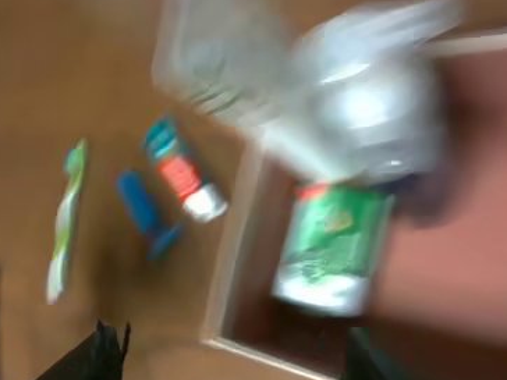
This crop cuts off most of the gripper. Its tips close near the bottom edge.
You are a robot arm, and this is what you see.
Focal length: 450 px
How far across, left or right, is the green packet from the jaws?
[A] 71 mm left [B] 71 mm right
[B]
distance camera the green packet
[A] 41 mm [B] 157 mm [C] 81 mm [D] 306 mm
[D]
